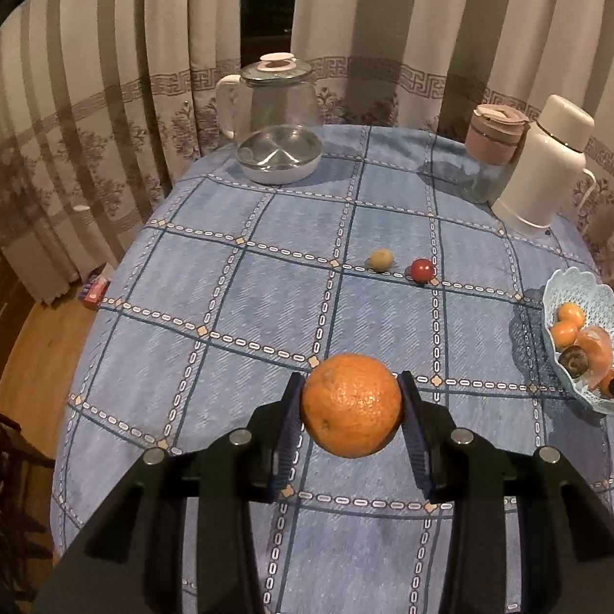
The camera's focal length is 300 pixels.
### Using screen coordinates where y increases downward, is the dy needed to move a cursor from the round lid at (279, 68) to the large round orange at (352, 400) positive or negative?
positive

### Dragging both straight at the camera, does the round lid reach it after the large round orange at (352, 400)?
yes

